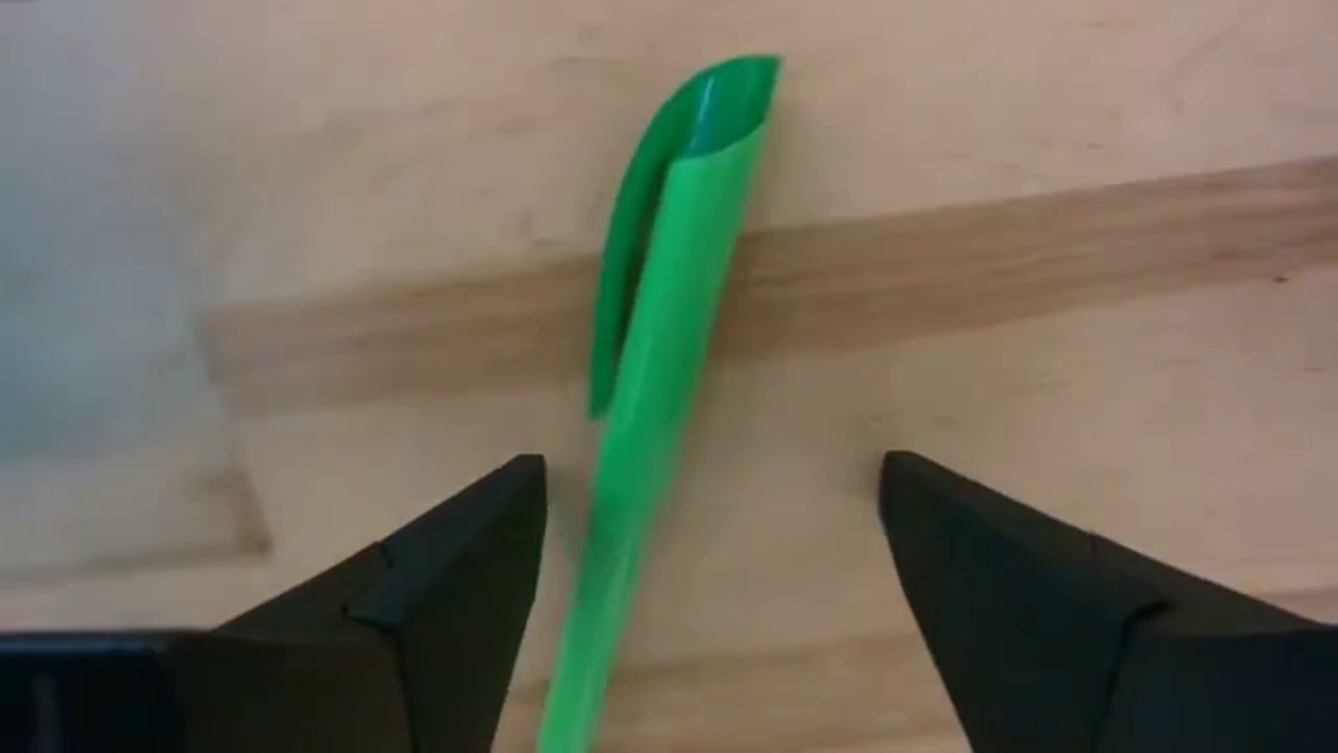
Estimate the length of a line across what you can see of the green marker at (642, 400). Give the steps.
Real span ≈ 1.6 cm
Opposite edges: (589, 387), (689, 412)
Span in the image = √((689 - 589)² + (412 - 387)²) = 103 px
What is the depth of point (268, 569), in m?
0.120
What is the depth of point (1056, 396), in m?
0.107
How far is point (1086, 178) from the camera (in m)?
0.097
